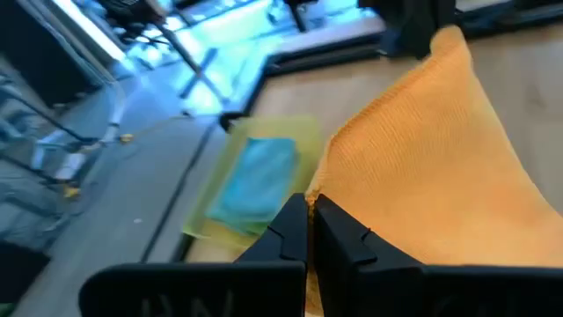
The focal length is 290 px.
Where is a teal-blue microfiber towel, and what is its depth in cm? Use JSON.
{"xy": [252, 196], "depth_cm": 45.3}
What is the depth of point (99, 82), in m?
4.294
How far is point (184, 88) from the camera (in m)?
3.089
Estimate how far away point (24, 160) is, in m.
2.774
